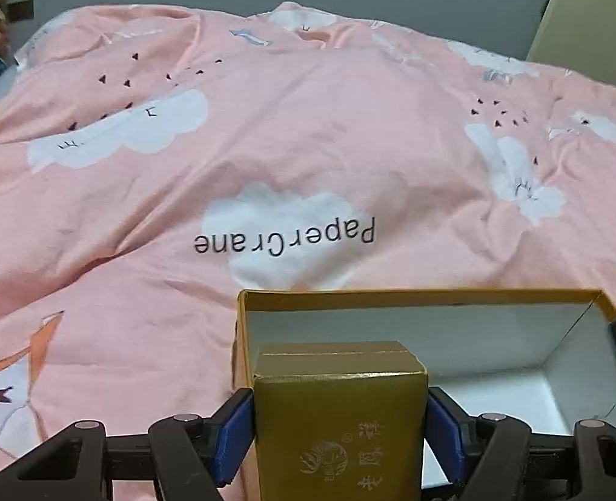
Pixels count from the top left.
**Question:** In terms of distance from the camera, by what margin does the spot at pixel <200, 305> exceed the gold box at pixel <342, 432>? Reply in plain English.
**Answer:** by 9.5 in

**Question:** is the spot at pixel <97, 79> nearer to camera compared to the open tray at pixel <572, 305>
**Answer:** no

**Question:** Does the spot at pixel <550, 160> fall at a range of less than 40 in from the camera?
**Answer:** yes

